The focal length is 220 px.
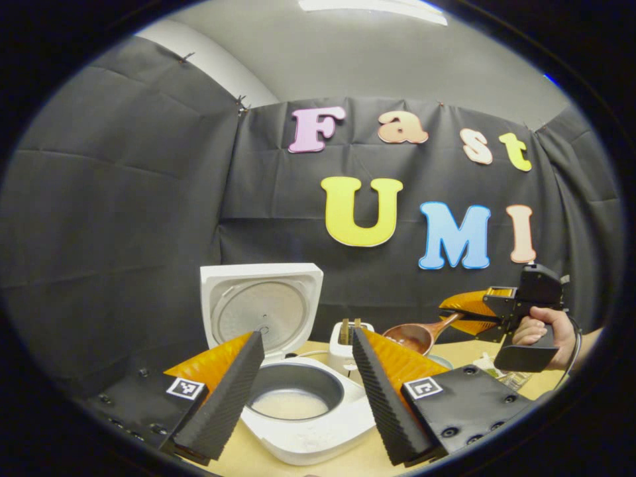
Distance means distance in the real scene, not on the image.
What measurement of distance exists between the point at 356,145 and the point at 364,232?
497mm

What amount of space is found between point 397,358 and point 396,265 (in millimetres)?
823

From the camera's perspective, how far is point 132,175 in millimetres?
509

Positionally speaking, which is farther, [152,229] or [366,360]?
[152,229]

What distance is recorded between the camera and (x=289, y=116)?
1030mm

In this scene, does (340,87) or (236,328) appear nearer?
(236,328)

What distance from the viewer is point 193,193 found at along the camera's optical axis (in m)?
0.807

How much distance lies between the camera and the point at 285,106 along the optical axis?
3.442 ft

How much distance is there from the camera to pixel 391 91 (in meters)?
1.765

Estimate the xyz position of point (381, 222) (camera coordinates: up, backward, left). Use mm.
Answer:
(77, -890, -275)

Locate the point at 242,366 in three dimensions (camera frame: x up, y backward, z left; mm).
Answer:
(-82, -93, 41)

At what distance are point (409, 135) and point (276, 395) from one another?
1288mm

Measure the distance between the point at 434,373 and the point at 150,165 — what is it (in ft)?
3.087

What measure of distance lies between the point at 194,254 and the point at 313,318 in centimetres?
64.3

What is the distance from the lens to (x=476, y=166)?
2.557ft

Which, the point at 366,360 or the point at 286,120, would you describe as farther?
the point at 286,120

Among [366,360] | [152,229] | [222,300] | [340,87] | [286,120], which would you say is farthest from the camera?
[340,87]

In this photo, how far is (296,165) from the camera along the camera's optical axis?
0.981 m

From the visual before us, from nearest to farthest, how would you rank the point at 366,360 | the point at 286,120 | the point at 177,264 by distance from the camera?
the point at 366,360 < the point at 177,264 < the point at 286,120

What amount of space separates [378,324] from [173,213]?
1.037 meters

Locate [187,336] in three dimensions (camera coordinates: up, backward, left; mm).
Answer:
(-493, -715, 570)

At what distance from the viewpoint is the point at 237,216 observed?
97.6cm

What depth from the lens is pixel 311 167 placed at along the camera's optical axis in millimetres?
969
